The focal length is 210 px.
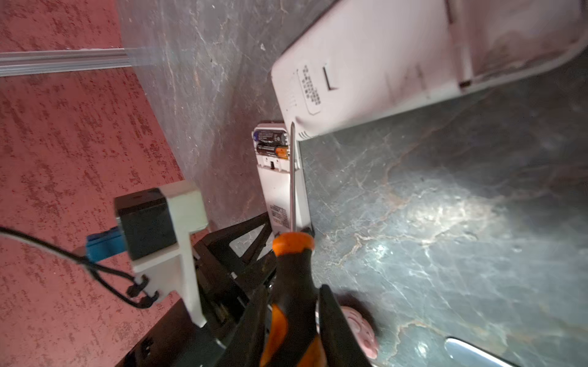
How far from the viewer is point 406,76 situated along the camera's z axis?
8.3 centimetres

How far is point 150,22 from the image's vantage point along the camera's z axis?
344 mm

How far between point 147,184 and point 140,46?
0.342 m

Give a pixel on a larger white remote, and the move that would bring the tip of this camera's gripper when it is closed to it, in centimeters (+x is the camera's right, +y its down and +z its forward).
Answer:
[381, 69], offset (4.1, -9.5, -0.5)

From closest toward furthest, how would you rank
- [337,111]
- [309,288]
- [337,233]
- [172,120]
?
[309,288], [337,111], [337,233], [172,120]

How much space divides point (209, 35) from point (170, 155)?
53.7 cm

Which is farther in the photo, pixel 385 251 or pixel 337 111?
pixel 385 251

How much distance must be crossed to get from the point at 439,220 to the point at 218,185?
1.134 feet

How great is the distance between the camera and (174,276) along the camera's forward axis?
14.4 cm

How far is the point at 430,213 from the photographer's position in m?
0.112

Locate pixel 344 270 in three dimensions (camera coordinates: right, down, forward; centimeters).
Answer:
(4.9, 7.8, 18.7)

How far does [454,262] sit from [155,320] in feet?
2.304

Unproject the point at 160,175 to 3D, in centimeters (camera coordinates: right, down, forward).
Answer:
(-39.9, -1.0, 63.3)

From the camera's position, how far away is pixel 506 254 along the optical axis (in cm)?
9.3

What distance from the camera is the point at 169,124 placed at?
1.651 feet

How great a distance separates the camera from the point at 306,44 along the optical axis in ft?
0.377

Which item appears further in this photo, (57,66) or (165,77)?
(57,66)

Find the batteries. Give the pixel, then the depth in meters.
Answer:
(271, 139), 0.176 meters

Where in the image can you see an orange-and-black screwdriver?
[292,270]

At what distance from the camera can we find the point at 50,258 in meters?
0.480
